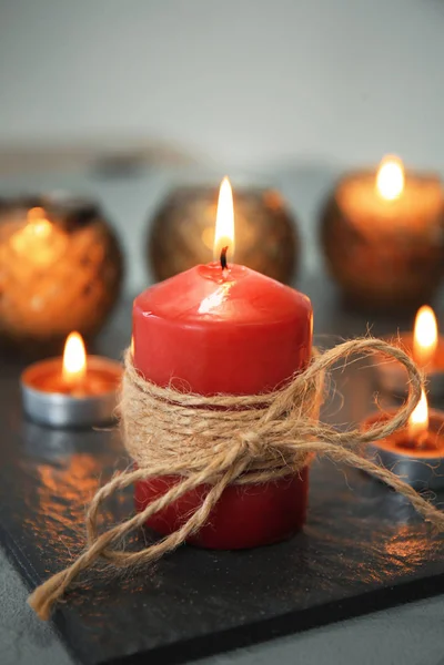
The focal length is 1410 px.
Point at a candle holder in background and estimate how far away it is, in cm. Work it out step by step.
Pixel: (198, 232)
Opposite edges: (150, 231), (296, 234)
Size in pixels = sqrt((296 - 150)^2 + (234 - 231)^2) = 146 px
Physical size: about 7.1 cm
Distance = focal length * physical size / size in pixels = 1410 * 7.1 / 146 = 68.6 cm
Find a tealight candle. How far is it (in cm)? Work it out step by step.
Pixel: (71, 388)
Opposite edges: (22, 397), (120, 378)
Size in pixels = sqrt((120 - 22)^2 + (397 - 378)^2) = 100 px
Physical size: about 4.1 cm
Distance = focal length * physical size / size in pixels = 1410 * 4.1 / 100 = 57.8 cm
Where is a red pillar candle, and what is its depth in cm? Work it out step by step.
Pixel: (226, 360)
Opposite edges: (226, 181), (240, 546)
Size in pixels = sqrt((240 - 226)^2 + (546 - 181)^2) = 365 px
Physical size: about 11.9 cm
Distance = focal length * physical size / size in pixels = 1410 * 11.9 / 365 = 46.0 cm
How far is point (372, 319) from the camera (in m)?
0.714
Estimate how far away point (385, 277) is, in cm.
70.7
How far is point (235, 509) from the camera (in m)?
0.459
